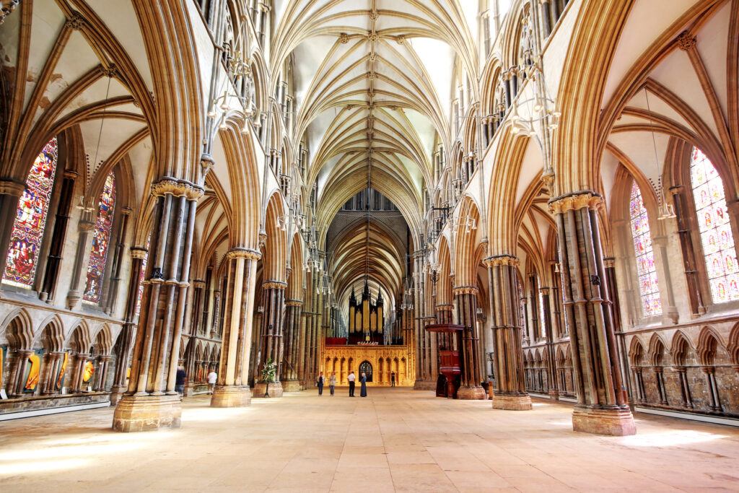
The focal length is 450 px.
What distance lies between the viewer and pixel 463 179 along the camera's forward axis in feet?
70.6

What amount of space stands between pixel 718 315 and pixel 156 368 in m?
16.5

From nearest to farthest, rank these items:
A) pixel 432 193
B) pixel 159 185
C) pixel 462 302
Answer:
1. pixel 159 185
2. pixel 462 302
3. pixel 432 193

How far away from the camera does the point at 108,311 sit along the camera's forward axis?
62.5 ft

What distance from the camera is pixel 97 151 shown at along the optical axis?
695 inches

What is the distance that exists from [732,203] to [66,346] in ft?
75.7

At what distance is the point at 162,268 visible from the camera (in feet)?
31.5

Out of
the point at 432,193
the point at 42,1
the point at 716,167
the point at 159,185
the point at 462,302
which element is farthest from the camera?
the point at 432,193

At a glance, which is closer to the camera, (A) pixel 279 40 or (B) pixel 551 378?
(A) pixel 279 40

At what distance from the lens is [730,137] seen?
13430 mm

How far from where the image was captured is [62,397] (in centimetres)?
1627

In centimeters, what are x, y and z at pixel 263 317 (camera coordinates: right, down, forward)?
(-510, 339, 2155)

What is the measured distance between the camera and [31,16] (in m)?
12.2

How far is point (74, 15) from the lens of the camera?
39.2 feet

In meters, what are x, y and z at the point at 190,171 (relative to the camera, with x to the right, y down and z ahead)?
(-4.17, -1.75, 10.51)

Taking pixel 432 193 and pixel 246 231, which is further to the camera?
pixel 432 193

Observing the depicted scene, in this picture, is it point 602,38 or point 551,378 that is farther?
point 551,378

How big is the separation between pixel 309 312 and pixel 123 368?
16.0 metres

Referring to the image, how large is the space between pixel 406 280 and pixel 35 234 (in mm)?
30623

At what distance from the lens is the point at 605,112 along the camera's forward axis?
1174 centimetres

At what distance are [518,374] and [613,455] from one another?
8.95m

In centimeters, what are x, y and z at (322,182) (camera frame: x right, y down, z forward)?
(-370, -497, 3522)

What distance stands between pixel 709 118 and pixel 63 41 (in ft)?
64.0
